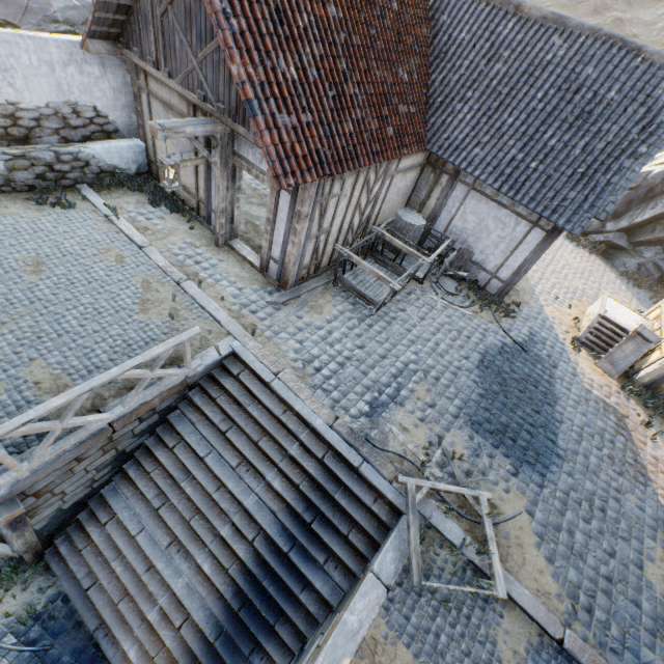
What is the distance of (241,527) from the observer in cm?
589

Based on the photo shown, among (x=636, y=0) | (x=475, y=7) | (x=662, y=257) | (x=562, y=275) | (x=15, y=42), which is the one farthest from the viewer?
(x=636, y=0)

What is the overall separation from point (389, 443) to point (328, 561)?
7.29 ft

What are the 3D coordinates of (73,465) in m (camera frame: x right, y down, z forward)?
(-4.14, 2.13, 5.31)

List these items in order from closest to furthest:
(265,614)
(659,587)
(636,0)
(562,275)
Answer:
1. (265,614)
2. (659,587)
3. (562,275)
4. (636,0)

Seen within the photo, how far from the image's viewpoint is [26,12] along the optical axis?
8711 millimetres

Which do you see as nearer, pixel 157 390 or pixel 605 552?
pixel 157 390

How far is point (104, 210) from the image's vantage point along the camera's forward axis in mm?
8281

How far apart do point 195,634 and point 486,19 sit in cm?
1482

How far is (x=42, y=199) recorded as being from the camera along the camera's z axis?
311 inches

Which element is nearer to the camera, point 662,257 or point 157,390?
point 157,390

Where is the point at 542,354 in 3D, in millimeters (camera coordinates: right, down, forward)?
(5898, 626, 9320)

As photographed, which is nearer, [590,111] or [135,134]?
[590,111]

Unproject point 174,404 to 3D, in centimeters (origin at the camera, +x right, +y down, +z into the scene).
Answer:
(-309, 142, 654)

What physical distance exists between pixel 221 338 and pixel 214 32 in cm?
532

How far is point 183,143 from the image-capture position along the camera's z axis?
7945 mm

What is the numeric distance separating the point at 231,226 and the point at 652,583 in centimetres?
1115

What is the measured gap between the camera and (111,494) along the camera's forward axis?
6.46m

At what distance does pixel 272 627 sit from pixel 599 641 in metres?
5.13

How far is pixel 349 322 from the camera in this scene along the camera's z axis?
26.6 ft

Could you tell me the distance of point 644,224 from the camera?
47.2 feet

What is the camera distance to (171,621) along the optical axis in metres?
5.83

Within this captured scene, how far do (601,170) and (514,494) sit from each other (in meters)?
7.33
